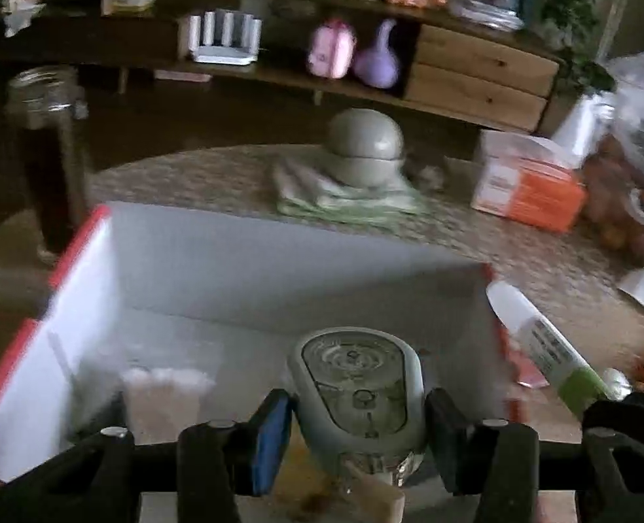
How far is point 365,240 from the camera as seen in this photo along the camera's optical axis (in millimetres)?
325

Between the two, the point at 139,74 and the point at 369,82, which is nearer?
the point at 369,82

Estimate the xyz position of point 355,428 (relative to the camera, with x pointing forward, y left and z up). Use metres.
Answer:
(0.129, -0.009, -0.046)

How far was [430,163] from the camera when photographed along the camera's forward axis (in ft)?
1.924

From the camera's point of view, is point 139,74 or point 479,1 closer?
point 479,1

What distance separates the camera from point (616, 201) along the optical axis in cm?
53.5

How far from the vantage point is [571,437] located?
34.3 cm

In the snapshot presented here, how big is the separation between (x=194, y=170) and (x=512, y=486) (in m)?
0.538

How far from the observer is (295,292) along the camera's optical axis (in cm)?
35.7

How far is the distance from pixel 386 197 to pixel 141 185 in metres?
0.277

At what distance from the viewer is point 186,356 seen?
35.8 cm

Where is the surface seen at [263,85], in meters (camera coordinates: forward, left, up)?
(1.940, 0.250, 0.728)

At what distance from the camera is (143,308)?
383mm

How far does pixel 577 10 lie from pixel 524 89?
15.63 inches

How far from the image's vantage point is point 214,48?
1.733 m

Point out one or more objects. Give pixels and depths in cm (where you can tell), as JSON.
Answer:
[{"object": "grey-lidded clear jar", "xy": [357, 391]}, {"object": "tall dark jar", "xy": [52, 162], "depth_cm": 35.0}]

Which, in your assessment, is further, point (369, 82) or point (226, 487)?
point (369, 82)

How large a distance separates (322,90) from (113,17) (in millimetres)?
855
